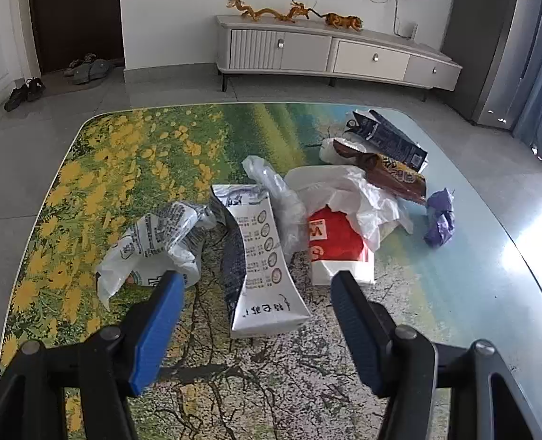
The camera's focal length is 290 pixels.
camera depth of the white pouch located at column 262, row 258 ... 20.5 centimetres.
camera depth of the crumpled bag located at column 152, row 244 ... 20.4 centimetres.
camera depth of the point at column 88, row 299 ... 19.8 centimetres.
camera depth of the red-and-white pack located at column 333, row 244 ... 22.3 centimetres.
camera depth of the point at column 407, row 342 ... 7.0 centimetres.
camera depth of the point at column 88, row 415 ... 4.2 centimetres.
